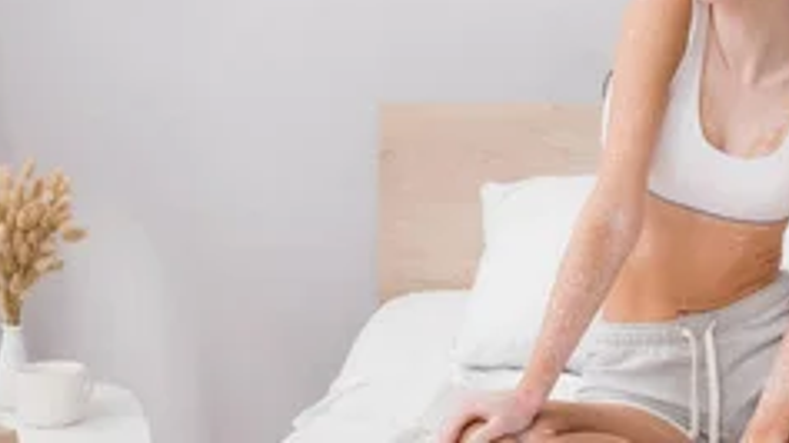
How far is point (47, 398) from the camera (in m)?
2.162
